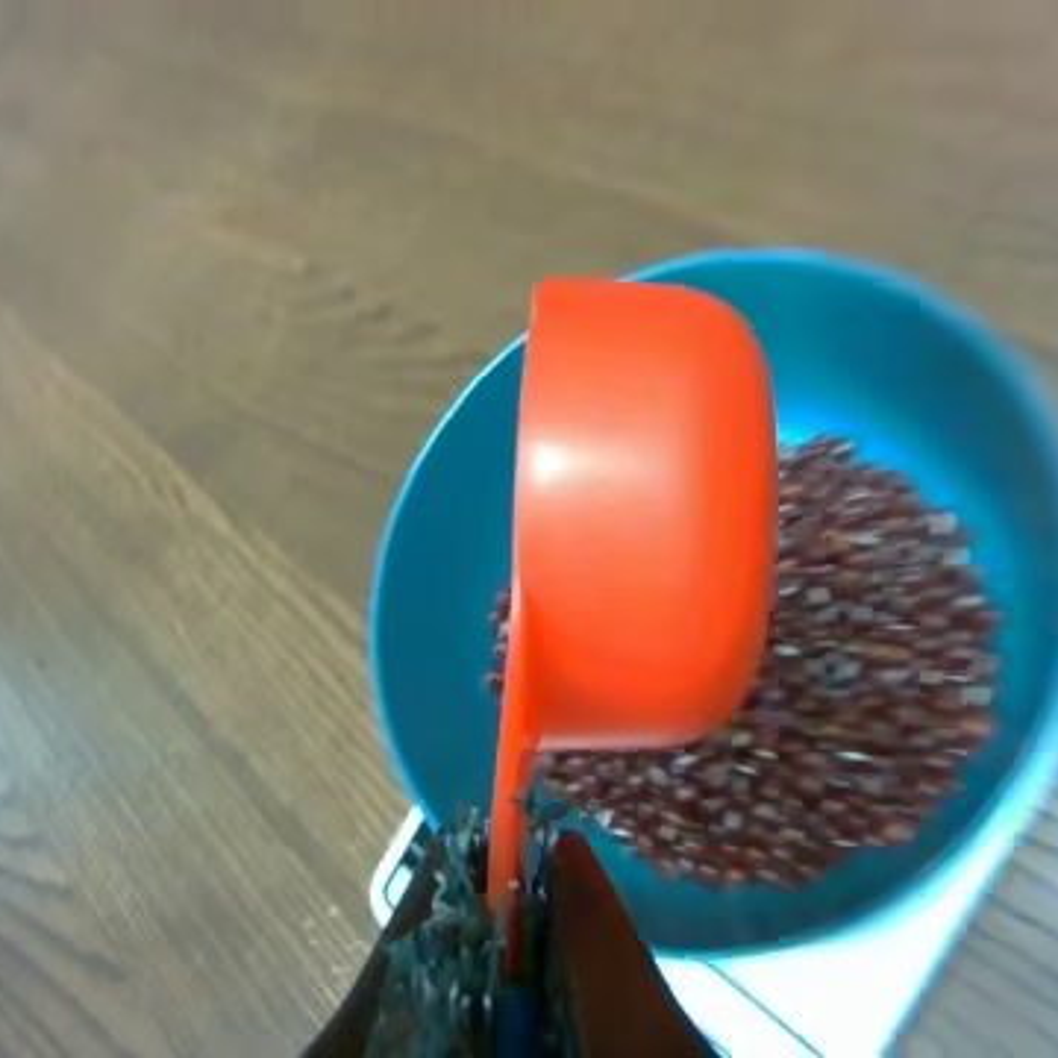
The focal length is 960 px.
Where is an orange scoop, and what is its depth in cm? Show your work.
Position in the image: (645, 515)
Edges: (512, 592), (767, 610)
Apparent size = √((767 − 512)² + (610 − 592)²) = 256 px
Physical size ≈ 2.9 cm
Distance from the camera = focal length × physical size ÷ apparent size = 960 × 2.9 ÷ 256 = 10.9 cm
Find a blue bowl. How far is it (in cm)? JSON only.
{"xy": [900, 377], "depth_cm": 24.1}
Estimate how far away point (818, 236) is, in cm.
35.8
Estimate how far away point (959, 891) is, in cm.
24.0
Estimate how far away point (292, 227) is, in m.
0.500
